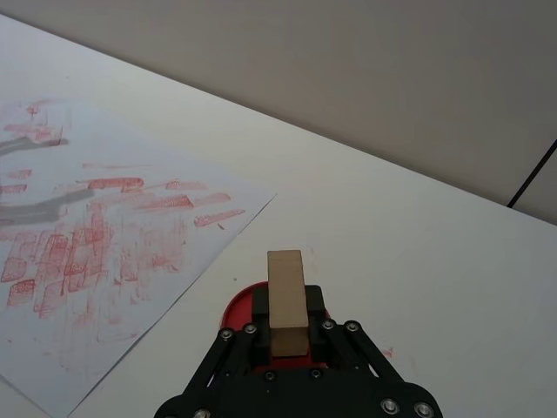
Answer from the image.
Q1. For the log: distance between point (x=300, y=183) and the stamp seen at (x=286, y=299)? Tell me briefly.
A1. Roughly 0.171 m in a straight line.

Q2. Nearer to camera: point (x=300, y=183), or the stamp seen at (x=286, y=299)? Tell me briefly.
A2. Going with the stamp seen at (x=286, y=299).

Q3. Measured from the camera, is point (x=475, y=100) farther than point (x=356, y=113)? Write 1 for yes and 0 for no.
A3. 0

Q4. How far away from the viewer does point (x=393, y=145) sit? Tell me briefly.
A4. 0.383 m, roughly.

Q5. Say whether point (x=188, y=206) is located less than 0.6 m from the camera that shot this. Write 1 for yes and 0 for no.
A5. 1

